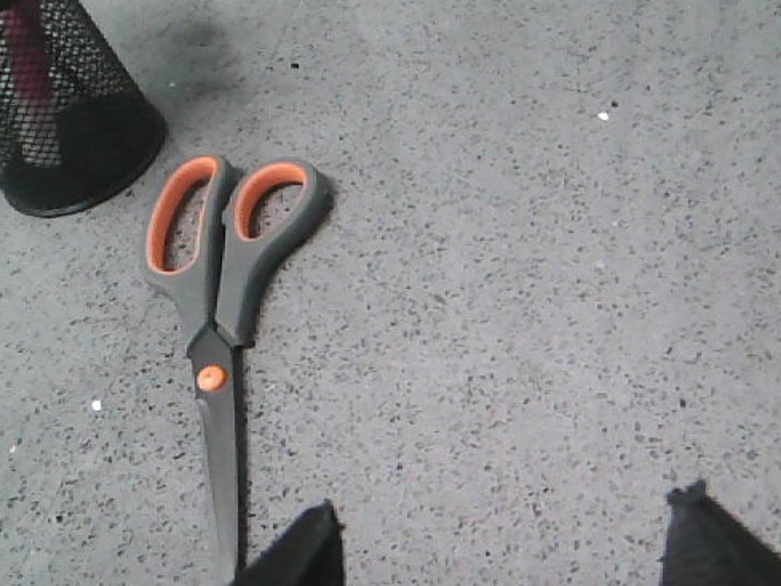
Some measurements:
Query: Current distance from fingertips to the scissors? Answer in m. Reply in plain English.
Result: Measured from the fingertips, the scissors is 0.235 metres away.
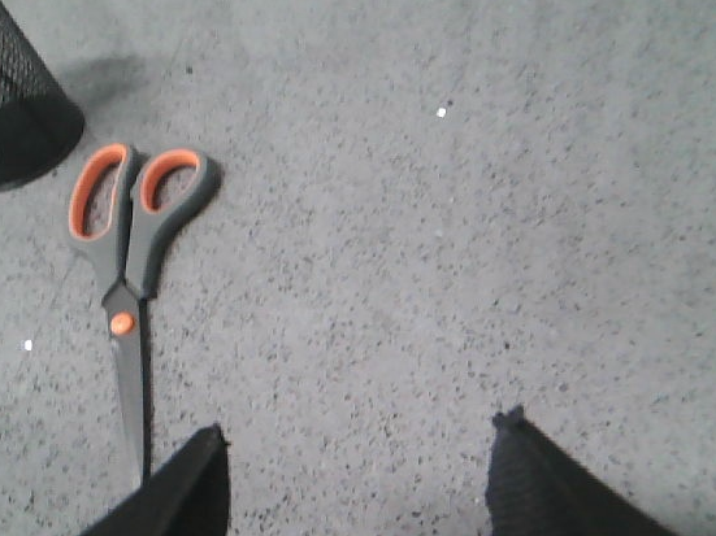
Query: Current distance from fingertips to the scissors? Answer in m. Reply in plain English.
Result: Measured from the fingertips, the scissors is 0.233 metres away.
